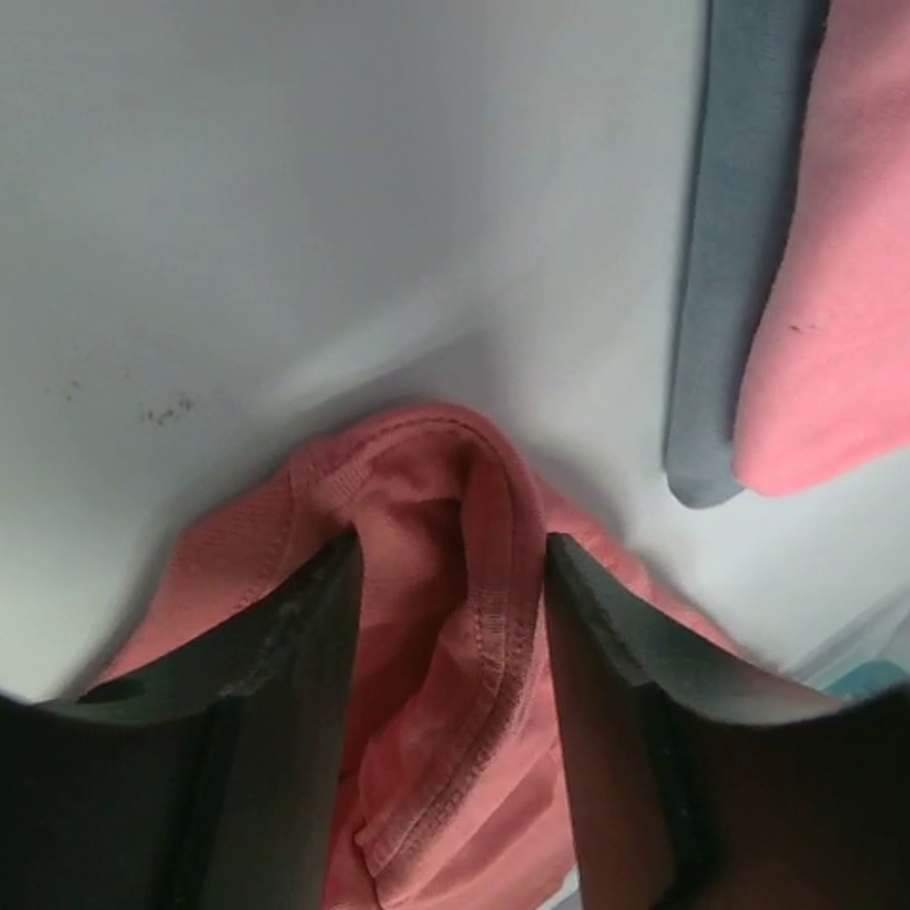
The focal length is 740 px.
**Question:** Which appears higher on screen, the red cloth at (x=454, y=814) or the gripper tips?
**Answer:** the gripper tips

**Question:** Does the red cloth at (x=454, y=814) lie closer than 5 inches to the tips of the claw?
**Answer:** yes

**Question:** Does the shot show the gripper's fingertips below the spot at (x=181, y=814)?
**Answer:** no

